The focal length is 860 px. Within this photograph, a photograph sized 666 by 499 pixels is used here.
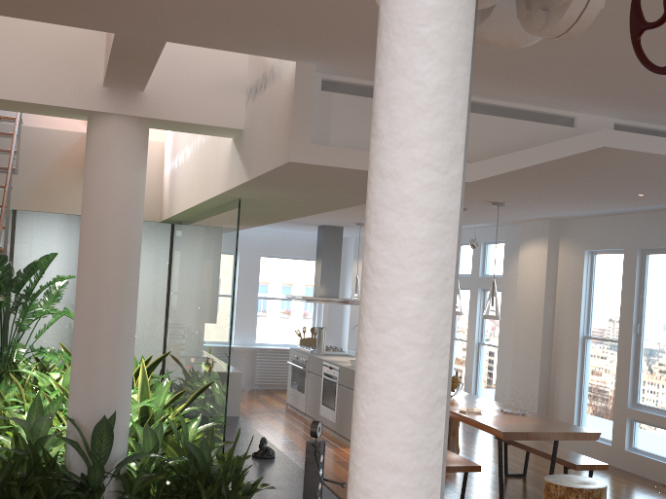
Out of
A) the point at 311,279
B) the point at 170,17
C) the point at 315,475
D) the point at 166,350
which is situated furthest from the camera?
the point at 311,279

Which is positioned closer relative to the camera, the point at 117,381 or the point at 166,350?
the point at 117,381

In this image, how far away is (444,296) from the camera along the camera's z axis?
0.88 m

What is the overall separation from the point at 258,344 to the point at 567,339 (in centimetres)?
558

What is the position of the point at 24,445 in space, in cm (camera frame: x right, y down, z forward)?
(-167, 107, 476)

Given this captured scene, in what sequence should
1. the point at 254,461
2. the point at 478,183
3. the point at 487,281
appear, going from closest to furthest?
the point at 478,183
the point at 254,461
the point at 487,281

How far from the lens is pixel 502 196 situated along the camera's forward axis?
6.74 m

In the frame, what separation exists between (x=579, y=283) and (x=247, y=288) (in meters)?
5.78

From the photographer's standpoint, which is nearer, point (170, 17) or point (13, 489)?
point (170, 17)

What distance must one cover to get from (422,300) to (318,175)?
340 centimetres

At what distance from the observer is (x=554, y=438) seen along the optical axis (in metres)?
6.60

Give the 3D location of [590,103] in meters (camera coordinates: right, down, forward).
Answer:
(1.26, -0.71, 4.19)

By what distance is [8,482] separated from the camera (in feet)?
14.5

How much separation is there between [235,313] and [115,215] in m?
9.15

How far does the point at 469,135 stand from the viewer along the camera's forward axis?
166 inches

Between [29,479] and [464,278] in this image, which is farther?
[464,278]

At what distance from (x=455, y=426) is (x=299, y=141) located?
241 inches

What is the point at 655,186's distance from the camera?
18.3ft

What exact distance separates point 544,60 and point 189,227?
4922 millimetres

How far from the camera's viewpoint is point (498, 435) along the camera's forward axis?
658 cm

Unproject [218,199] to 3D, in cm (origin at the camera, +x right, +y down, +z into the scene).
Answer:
(-77, -34, 594)

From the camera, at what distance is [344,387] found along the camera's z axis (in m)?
9.65

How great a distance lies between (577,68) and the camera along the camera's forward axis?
3.58 meters
